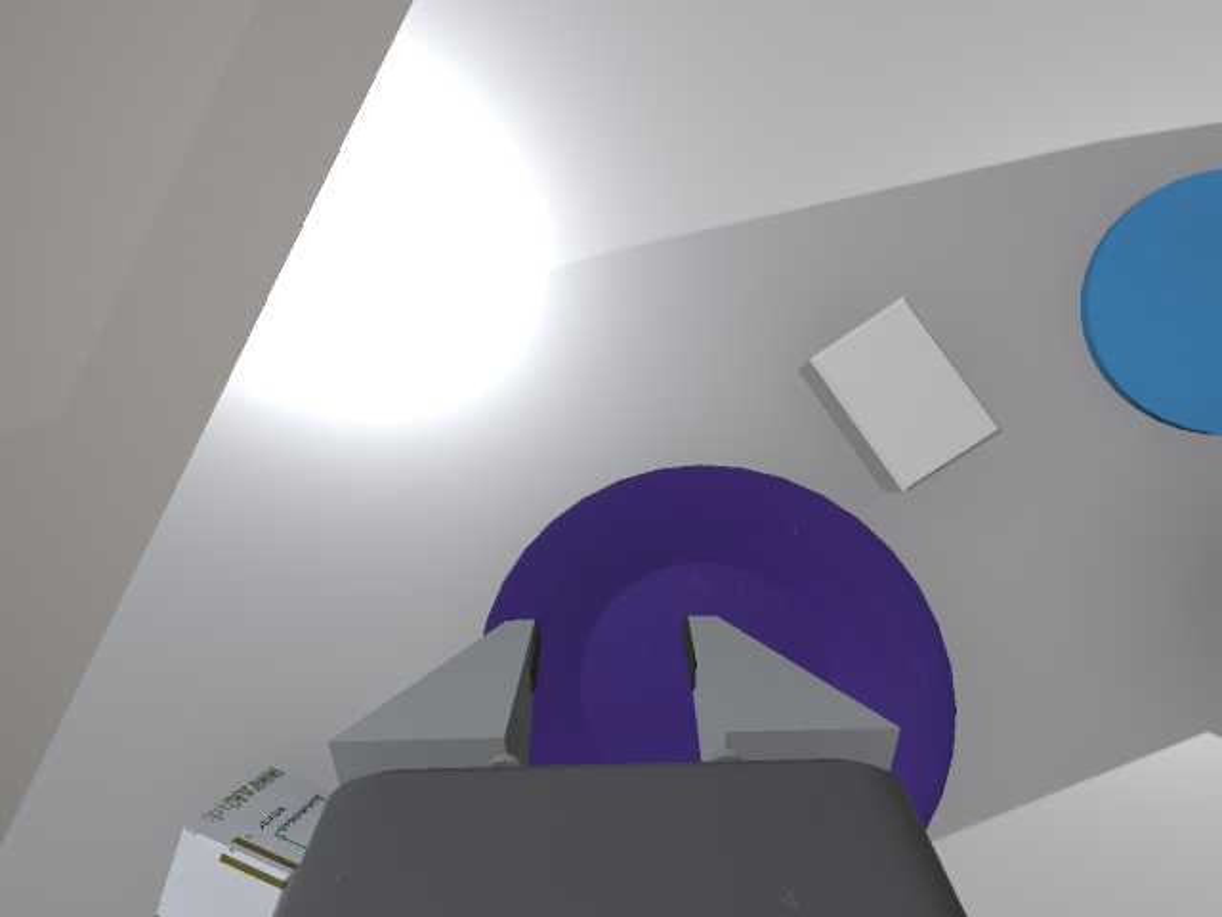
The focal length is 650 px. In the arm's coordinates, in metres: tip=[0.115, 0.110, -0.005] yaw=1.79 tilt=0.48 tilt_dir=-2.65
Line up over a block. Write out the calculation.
Block: pixel (898, 398)
Going straight down, the gripper lands at: (639, 576)
Gap right in the image ≈ 0.082 m
Gap up in the image ≈ 0.056 m
Image right, in the arm's axes = (cos(yaw), sin(yaw)) = (cos(1.79), sin(1.79)) = (-0.217, 0.976)
Image up, in the arm's axes = (-sin(yaw), cos(yaw)) = (-0.976, -0.217)
Move = gap right · image right + gap up · image up = 0.082 · (-0.217, 0.976) + 0.056 · (-0.976, -0.217) = (-0.072, 0.068) m
Goal = tip + move = (0.115, 0.110) + (-0.072, 0.068) = (0.043, 0.178) m
Length of the move = √((-0.072)² + 0.068²) = 0.099 m
Lined up before the move (within 0.02 m)? 0.099 ≥ 0.02, so no
